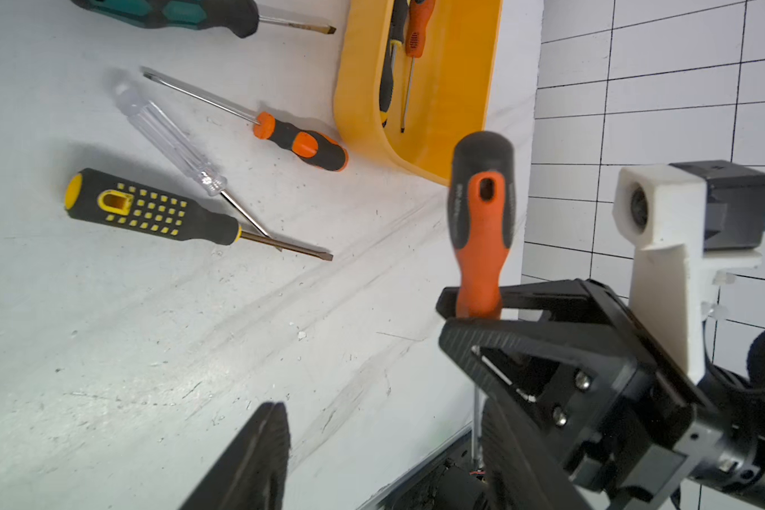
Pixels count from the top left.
What's the planar correction from the current tool axis to the yellow storage box at pixel (x=361, y=8)? No need to be exact.
1 cm left, 8 cm up
What is the distance that the fingertips are from the green-and-black screwdriver at pixel (x=159, y=1)? No need to be exact.
approximately 22 cm
How far does the arm still need to advance before the fingertips are even with the yellow storage box at pixel (x=361, y=8)? No need to be exact.
approximately 27 cm
